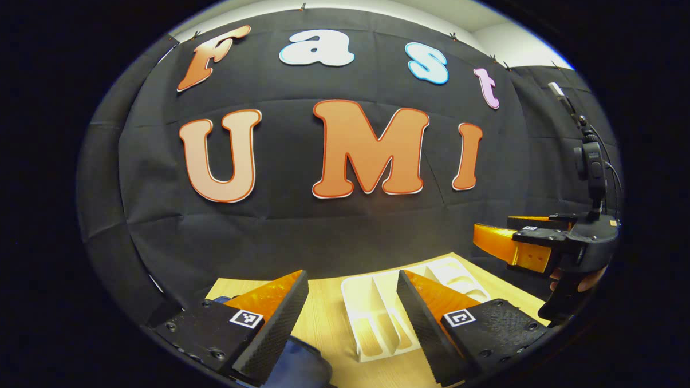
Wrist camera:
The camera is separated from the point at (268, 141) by 45.4 centimetres.
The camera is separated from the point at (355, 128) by 48.4 centimetres.
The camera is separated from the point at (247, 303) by 7.9 centimetres.
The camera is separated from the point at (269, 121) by 43.4 centimetres.
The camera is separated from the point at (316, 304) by 50.4 centimetres.
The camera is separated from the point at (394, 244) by 64.6 centimetres.
